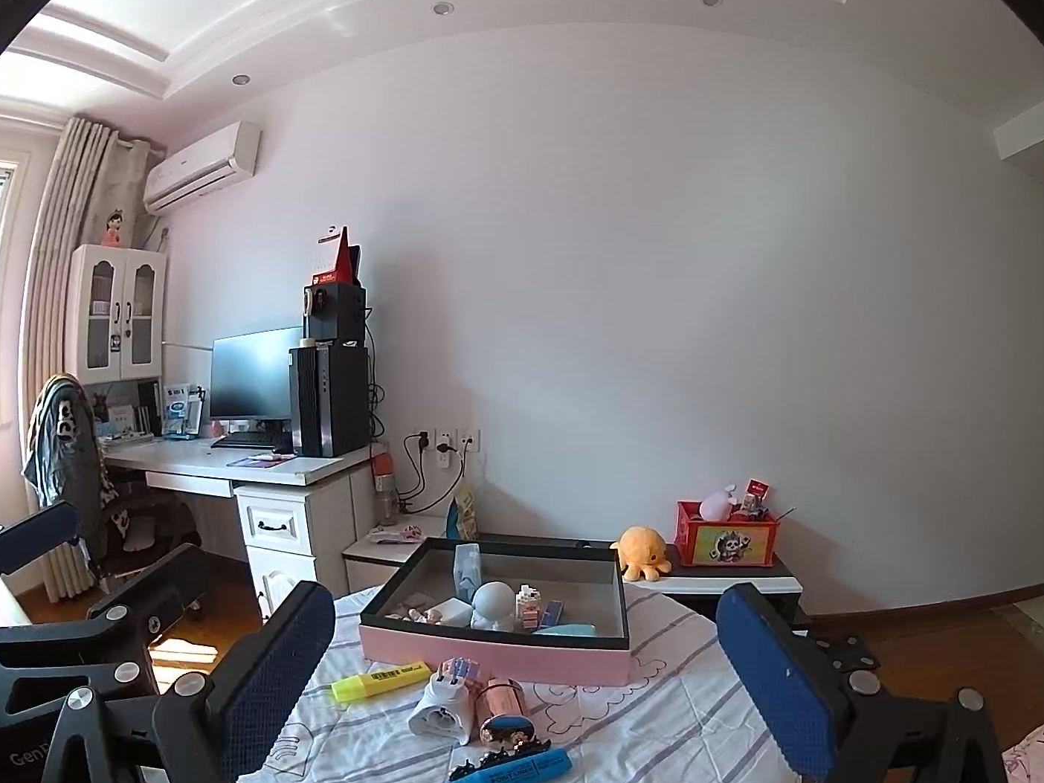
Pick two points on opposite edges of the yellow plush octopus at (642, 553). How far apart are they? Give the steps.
Real size ≈ 18.1 cm
Edge pixels: (630, 527), (654, 580)
Size in pixels = sqrt((654 - 630)^2 + (580 - 527)^2) = 58 px
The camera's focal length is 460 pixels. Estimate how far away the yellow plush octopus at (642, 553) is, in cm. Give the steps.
Distance from the camera = focal length * real size / size in pixels = 460 * 18.1 / 58 = 143.6 cm
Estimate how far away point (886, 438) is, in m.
1.409
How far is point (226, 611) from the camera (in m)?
1.650
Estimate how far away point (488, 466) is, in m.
1.683
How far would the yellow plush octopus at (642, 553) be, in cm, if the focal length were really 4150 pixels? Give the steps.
Distance from the camera = focal length * real size / size in pixels = 4150 * 18.1 / 58 = 1295.1 cm
